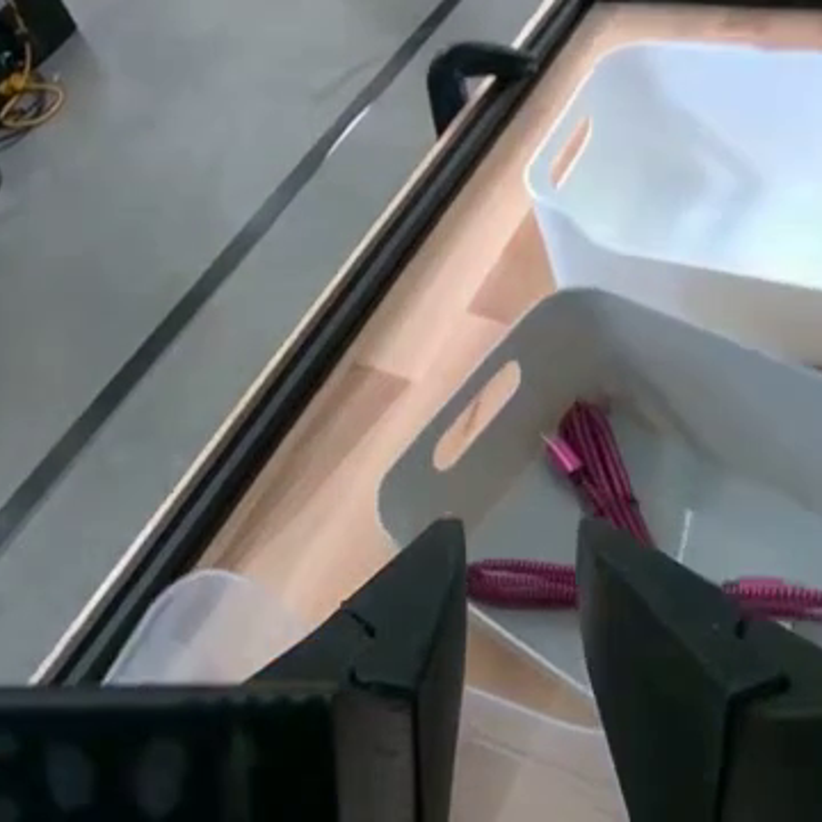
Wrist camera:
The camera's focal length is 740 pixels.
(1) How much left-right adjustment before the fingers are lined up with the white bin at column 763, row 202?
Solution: right 17.1cm
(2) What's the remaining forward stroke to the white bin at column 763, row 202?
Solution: 35.5cm
